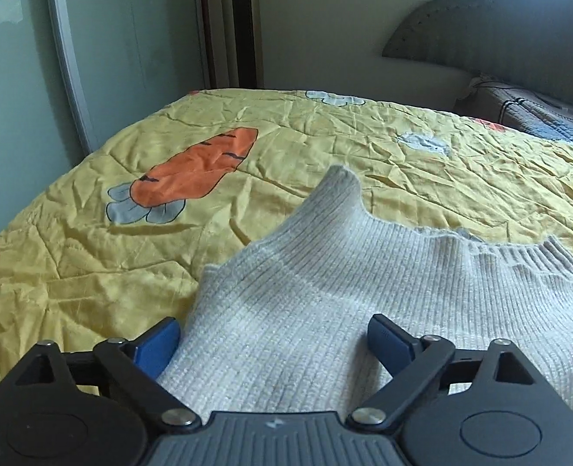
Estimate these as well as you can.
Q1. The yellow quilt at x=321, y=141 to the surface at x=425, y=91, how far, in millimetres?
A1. The distance from the yellow quilt at x=321, y=141 to the surface at x=425, y=91 is 1035mm.

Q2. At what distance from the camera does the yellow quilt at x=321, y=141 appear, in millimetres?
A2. The camera sees the yellow quilt at x=321, y=141 at a depth of 372mm.

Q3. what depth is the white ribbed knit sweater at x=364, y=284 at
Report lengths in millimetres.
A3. The depth of the white ribbed knit sweater at x=364, y=284 is 172mm.

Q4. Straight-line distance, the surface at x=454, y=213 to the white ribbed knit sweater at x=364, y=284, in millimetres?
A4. Going straight from the surface at x=454, y=213 to the white ribbed knit sweater at x=364, y=284 covers 144mm.

